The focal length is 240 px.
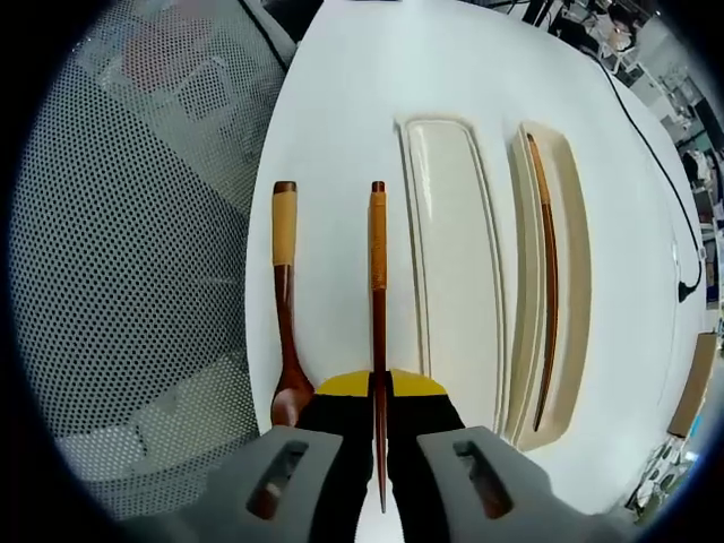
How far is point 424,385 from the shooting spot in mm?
90

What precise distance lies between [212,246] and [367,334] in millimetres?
125

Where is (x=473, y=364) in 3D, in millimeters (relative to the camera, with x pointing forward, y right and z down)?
(130, 61, 62)

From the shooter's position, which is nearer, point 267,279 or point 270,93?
point 267,279

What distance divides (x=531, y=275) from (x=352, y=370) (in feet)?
0.41

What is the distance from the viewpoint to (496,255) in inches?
5.46

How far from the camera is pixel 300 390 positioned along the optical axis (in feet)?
0.39

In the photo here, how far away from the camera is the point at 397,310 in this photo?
0.14m

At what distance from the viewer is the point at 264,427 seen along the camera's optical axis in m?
0.12

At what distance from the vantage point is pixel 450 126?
0.15 meters

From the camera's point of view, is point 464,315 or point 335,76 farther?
point 335,76

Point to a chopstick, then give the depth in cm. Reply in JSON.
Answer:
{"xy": [378, 283], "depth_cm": 12.6}

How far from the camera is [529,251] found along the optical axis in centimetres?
13.3

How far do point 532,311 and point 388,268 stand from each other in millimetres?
97

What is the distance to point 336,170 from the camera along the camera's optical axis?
14.8cm

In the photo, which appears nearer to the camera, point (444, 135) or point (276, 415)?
point (276, 415)

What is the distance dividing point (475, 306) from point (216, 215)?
7.45 inches

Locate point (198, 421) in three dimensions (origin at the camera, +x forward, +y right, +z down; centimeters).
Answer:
(10.8, -12.6, 11.2)
